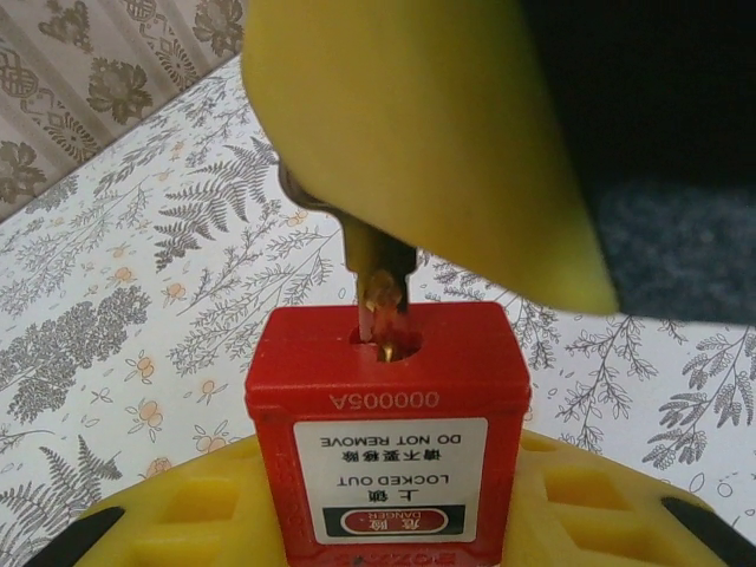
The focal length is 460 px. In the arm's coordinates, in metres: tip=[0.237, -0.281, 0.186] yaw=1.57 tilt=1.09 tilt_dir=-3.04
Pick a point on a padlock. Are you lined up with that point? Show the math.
Padlock: at (386, 437)
Where the gripper would land, going straight down: (390, 452)
Offset right in the image ≈ 0.006 m
Offset up in the image ≈ -0.008 m, ignoring height (the point only appears above the landing spot because of the viewpoint)
Image right, in the arm's axes = (cos(yaw), sin(yaw)) = (cos(1.57), sin(1.57)) = (0.001, 1.000)
Image up, in the arm's axes = (-sin(yaw), cos(yaw)) = (-1.000, 0.001)
Move = offset right × image right + offset up × image up = 0.006 × (0.001, 1.000) + (-0.008) × (-1.000, 0.001) = (0.008, 0.006) m
New position = tip + move = (0.237, -0.281) + (0.008, 0.006) = (0.245, -0.275) m
Distance to move = √(0.008² + 0.006²) = 0.010 m
Lined up (within 0.02 m)? 0.010 < 0.02, so yes
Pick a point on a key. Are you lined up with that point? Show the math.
Key: at (380, 278)
Where the gripper would land, going straight down: (390, 452)
Offset right in the image ≈ 0.008 m, ignoring height (the point only appears left of the landing spot because of the viewpoint)
Offset up in the image ≈ 0.010 m
Image right, in the arm's axes = (cos(yaw), sin(yaw)) = (cos(1.57), sin(1.57)) = (0.001, 1.000)
Image up, in the arm's axes = (-sin(yaw), cos(yaw)) = (-1.000, 0.001)
Move = offset right × image right + offset up × image up = 0.008 × (0.001, 1.000) + 0.010 × (-1.000, 0.001) = (-0.010, 0.008) m
New position = tip + move = (0.237, -0.281) + (-0.010, 0.008) = (0.227, -0.273) m
Distance to move = √((-0.010)² + 0.008²) = 0.013 m
Lined up (within 0.02 m)? 0.013 < 0.02, so yes
